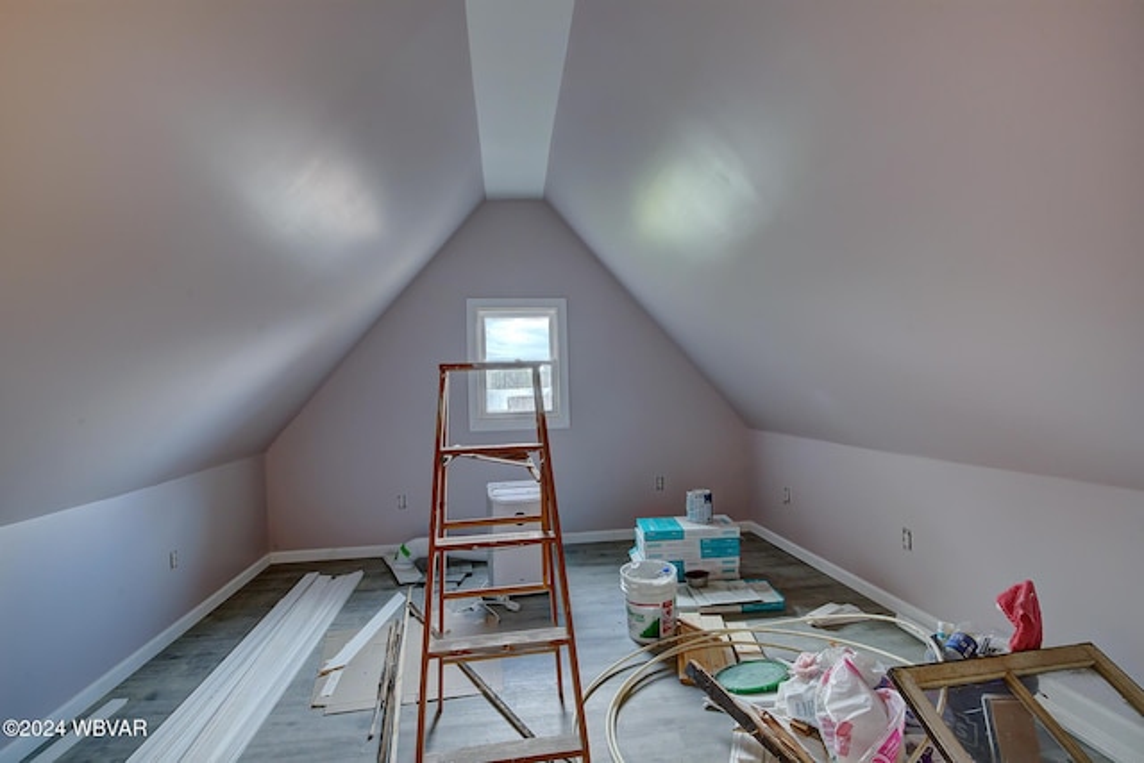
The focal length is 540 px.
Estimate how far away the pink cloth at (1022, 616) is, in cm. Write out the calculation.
Opposite edges: (1016, 582), (1035, 650)
Actual span: about 21.8 cm
Apparent span = sqrt((1035 - 1016)^2 + (650 - 582)^2) = 71 px
Depth = focal length * actual span / apparent span = 540 * 21.8 / 71 = 165.8 cm
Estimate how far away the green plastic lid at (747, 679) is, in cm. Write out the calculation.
Opposite edges: (714, 678), (789, 671)
Actual span: about 32.3 cm
Apparent span = sqrt((789 - 714)^2 + (678 - 671)^2) = 75 px
Depth = focal length * actual span / apparent span = 540 * 32.3 / 75 = 232.6 cm
